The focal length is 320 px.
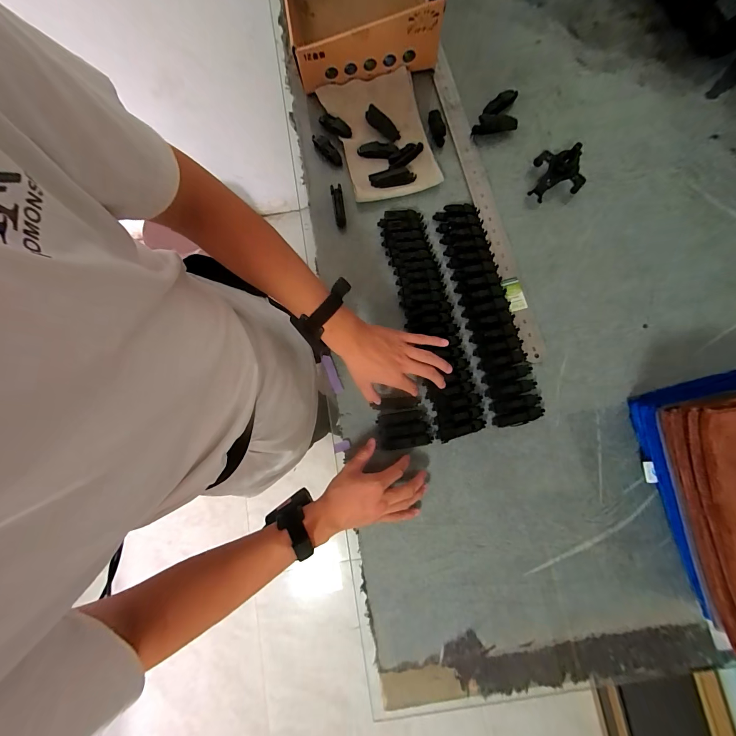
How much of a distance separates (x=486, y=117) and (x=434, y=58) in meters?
0.162

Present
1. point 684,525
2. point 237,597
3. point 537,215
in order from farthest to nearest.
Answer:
point 537,215 → point 684,525 → point 237,597

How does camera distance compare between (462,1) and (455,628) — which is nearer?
(455,628)

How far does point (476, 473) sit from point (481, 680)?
0.292 meters

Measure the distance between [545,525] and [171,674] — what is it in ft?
5.471

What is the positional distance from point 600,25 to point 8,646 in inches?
48.42

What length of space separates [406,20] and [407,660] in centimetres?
107.2

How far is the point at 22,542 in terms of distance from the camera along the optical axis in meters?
0.172

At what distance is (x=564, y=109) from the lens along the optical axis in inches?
25.61

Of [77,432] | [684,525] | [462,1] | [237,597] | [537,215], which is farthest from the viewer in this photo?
[462,1]

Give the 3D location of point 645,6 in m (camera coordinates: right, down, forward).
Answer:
(0.598, -0.779, 0.687)

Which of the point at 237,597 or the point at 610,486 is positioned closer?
the point at 237,597

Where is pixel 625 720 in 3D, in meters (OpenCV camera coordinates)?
(0.983, 1.344, 1.221)

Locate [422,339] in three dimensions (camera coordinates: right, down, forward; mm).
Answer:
(80, -42, 468)

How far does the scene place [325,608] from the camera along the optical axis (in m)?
1.324

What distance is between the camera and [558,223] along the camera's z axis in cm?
60.5

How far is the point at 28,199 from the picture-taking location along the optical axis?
0.592 ft

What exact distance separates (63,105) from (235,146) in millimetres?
1216

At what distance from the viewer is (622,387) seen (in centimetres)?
53.9

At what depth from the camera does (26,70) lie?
7.19 inches

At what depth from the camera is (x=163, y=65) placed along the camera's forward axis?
0.996 metres

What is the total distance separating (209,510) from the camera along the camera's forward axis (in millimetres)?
1421
